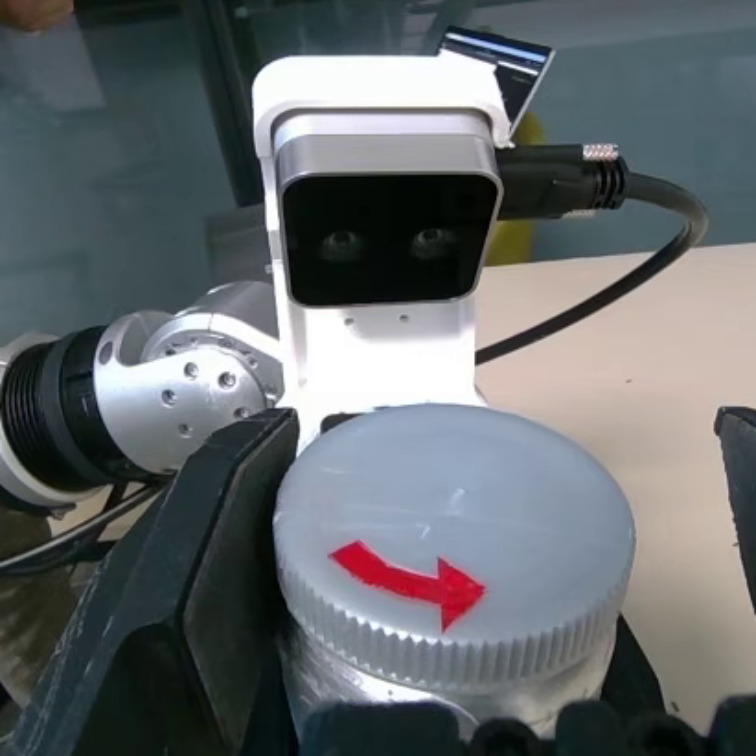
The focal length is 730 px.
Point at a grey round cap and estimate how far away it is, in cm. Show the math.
Position in the image: (457, 539)
Edge pixels: (275, 531), (629, 563)
Span in the image = sqrt((629 - 275)^2 + (563 - 531)^2) = 355 px
Real span: about 4.8 cm
Distance from the camera = focal length * real span / span in the image = 730 * 4.8 / 355 = 9.9 cm
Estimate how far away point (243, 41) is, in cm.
83.1
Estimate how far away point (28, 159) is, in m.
0.92
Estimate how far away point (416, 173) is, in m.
0.15
